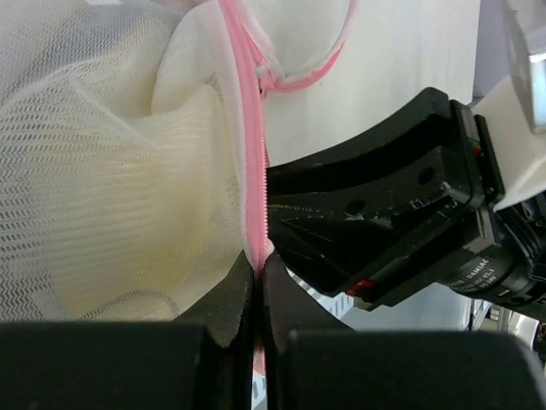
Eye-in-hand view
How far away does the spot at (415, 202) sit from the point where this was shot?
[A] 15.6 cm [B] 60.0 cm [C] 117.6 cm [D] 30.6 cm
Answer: [A] 15.6 cm
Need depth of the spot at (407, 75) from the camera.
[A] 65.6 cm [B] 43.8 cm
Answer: [B] 43.8 cm
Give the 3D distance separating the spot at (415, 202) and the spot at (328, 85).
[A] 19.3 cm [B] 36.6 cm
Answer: [A] 19.3 cm
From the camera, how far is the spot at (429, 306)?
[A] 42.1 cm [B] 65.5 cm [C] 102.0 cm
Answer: [B] 65.5 cm
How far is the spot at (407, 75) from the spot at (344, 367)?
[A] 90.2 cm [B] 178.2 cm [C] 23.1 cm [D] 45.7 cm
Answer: [D] 45.7 cm
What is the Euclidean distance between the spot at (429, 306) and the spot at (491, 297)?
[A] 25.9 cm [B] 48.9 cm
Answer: [B] 48.9 cm
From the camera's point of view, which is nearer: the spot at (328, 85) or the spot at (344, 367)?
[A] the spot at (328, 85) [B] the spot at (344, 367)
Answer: [B] the spot at (344, 367)
